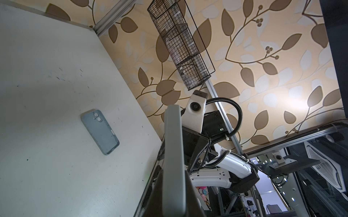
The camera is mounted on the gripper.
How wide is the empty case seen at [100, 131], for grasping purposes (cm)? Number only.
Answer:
7.3
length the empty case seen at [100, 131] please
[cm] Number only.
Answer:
15.7
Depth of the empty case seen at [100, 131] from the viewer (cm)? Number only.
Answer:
42.7
